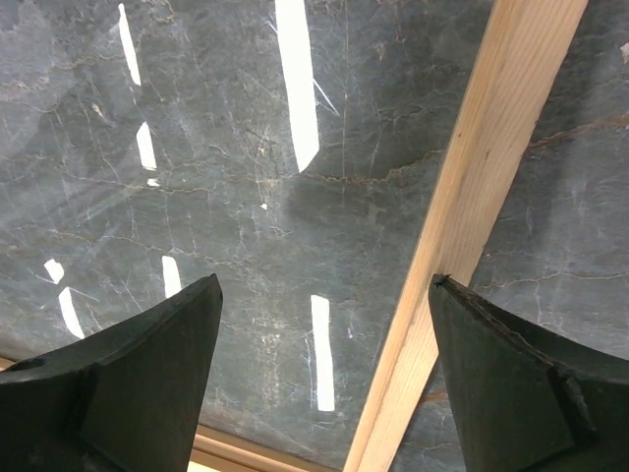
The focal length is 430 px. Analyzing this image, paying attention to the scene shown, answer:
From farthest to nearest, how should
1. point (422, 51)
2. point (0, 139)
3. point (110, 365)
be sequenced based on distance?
1. point (0, 139)
2. point (422, 51)
3. point (110, 365)

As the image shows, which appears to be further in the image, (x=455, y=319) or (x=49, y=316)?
(x=49, y=316)

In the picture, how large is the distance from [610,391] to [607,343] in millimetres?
141

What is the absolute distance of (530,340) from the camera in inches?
3.40

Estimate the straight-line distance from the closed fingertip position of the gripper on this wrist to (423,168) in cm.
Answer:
5.5

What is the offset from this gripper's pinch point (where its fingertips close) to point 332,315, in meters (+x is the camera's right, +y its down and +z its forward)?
(0.005, 0.019, 0.048)

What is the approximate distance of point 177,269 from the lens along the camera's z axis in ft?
0.688

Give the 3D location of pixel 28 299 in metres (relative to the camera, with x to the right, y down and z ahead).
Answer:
(-0.167, 0.037, 0.253)

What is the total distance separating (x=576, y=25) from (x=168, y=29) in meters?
0.134

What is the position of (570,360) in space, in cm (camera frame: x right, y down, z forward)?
(4.6, 2.2, 7.4)

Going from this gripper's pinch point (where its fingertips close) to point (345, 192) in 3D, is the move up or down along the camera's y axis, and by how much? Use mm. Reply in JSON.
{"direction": "up", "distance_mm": 34}

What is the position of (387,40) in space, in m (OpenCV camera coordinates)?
(0.024, -0.063, 0.137)

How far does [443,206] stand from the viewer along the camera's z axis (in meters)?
0.158

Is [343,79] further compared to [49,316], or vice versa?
[49,316]

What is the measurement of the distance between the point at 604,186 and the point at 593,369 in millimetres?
97

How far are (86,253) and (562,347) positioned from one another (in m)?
0.217

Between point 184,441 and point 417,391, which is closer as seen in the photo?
point 184,441

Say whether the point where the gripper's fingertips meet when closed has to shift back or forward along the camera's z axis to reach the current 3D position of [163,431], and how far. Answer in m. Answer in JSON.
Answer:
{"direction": "back", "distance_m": 0.051}

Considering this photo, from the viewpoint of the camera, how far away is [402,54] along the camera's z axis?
137mm

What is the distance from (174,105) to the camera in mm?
168

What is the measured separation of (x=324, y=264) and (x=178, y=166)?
0.075 m

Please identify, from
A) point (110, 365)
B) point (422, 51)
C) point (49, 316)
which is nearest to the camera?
point (110, 365)

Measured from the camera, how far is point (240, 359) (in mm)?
229

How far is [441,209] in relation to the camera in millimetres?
159

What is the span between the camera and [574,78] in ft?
0.417

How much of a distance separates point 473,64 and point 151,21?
11.4cm

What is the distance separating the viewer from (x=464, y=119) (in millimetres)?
141
